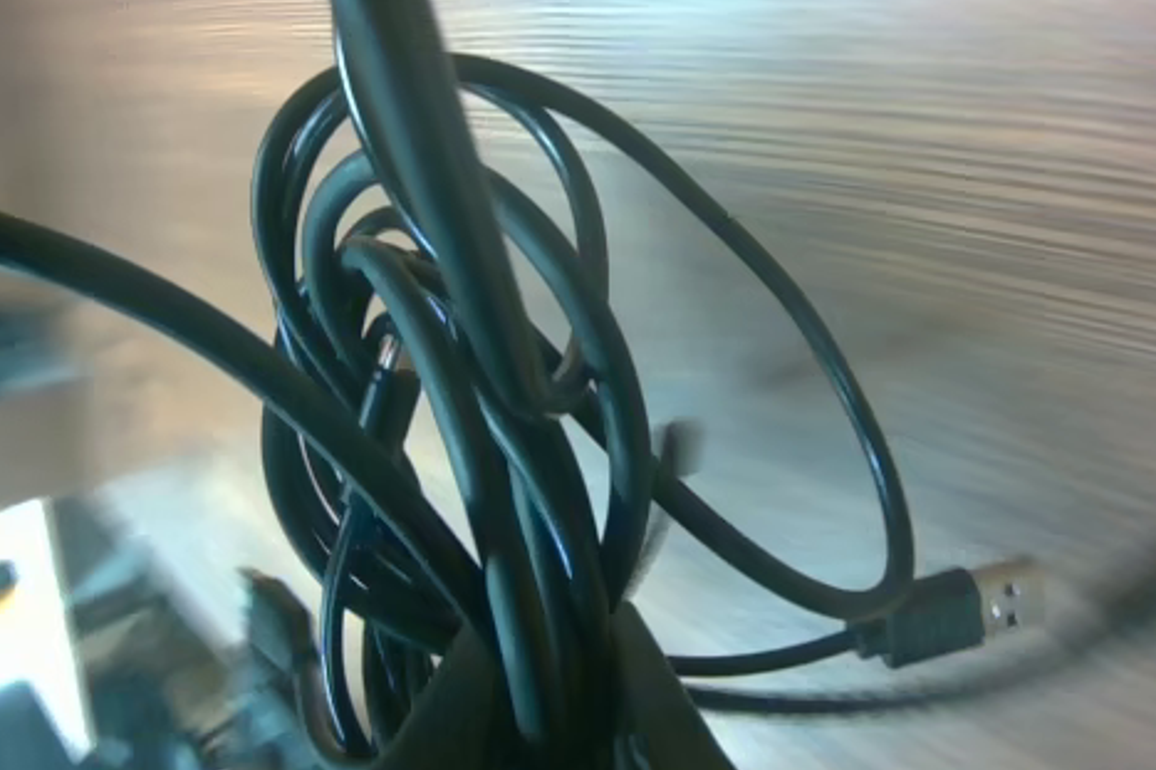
The breadth of the plug is about 1.8cm.
The estimated length of the plug is 4.3cm.
